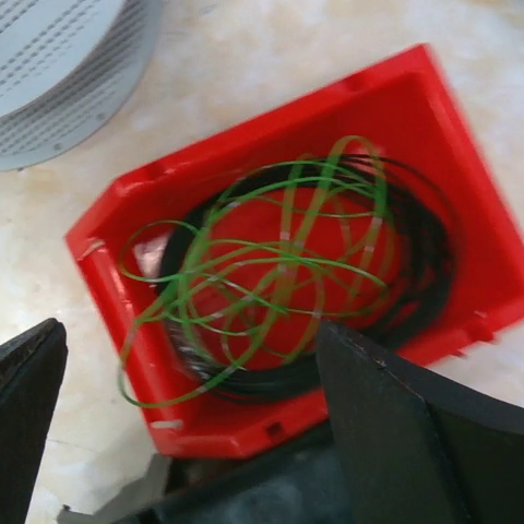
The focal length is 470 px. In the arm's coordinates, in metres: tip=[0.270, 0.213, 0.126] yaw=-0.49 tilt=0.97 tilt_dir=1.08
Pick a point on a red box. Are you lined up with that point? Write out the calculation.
Red box: at (390, 104)
Spot straight below the gripper: (195, 323)
Offset right in the picture ≈ 0.085 m
Offset up in the picture ≈ 0.098 m
Picture right, in the arm's axes = (cos(yaw), sin(yaw)) = (cos(-0.49), sin(-0.49)) = (0.882, -0.471)
Picture up, in the arm's axes = (-sin(yaw), cos(yaw)) = (0.471, 0.882)
Move = offset right × picture right + offset up × picture up = 0.085 × (0.882, -0.471) + 0.098 × (0.471, 0.882) = (0.121, 0.046) m
New position = tip + move = (0.270, 0.213) + (0.121, 0.046) = (0.391, 0.259) m
Distance to move = √(0.121² + 0.046²) = 0.129 m
Lined up (within 0.02 m)? 0.129 ≥ 0.02, so no
